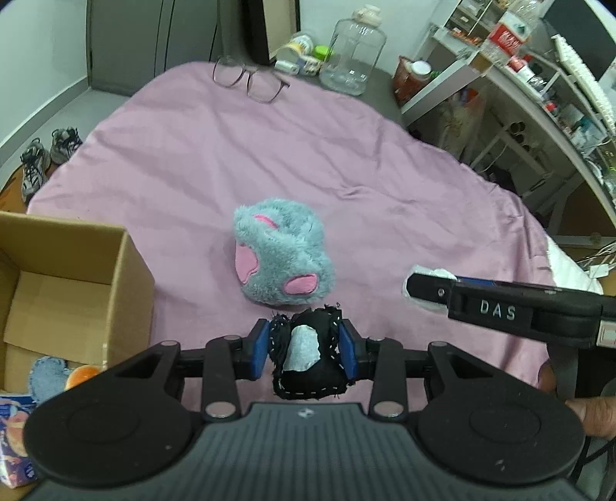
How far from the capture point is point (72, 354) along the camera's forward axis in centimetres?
16.1

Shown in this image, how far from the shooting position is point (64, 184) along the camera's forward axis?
228 mm

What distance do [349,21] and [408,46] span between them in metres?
0.383

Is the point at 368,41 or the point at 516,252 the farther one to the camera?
the point at 368,41

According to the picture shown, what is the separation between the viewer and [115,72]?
90.7 cm

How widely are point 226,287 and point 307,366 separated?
13.6 cm

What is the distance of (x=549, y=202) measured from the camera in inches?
37.86

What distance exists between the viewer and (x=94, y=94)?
94.4cm

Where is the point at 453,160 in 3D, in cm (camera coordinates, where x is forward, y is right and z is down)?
(48.1, 28.7, -18.6)

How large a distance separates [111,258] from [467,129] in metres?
0.937

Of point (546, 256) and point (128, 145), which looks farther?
point (546, 256)

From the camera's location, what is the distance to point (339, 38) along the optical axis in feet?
1.657

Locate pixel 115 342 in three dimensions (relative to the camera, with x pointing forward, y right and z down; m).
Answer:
(0.119, -0.097, 0.044)

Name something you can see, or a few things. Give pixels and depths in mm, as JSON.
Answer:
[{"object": "grey-blue plush toy", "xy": [283, 254], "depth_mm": 206}, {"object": "cardboard box", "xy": [77, 285], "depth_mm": 188}, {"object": "black stitched fabric pouch", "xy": [308, 362], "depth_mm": 128}]

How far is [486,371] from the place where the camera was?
0.233ft

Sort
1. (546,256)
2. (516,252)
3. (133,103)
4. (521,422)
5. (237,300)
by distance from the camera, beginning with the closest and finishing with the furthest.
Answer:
(521,422)
(237,300)
(133,103)
(516,252)
(546,256)

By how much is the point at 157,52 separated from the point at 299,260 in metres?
1.214

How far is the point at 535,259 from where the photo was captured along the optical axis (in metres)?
0.436
